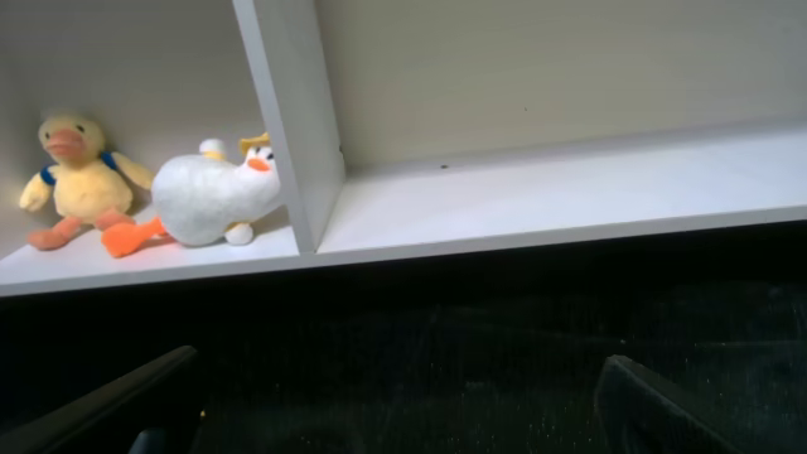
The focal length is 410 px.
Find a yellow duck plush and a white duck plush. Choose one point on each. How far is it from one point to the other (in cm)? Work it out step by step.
Yellow duck plush: pixel (88, 187), depth ≈ 39.7 cm
White duck plush: pixel (214, 196), depth ≈ 32.8 cm
Difference across the image ≈ 15.5 cm
Depth difference = 39.7 − 32.8 = 6.9 cm
Distance = √(difference across the image² + depth difference²) = √(15.5² + 6.9²) = 17.0 cm
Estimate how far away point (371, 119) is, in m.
0.450
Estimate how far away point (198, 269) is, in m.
0.325
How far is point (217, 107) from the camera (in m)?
0.416
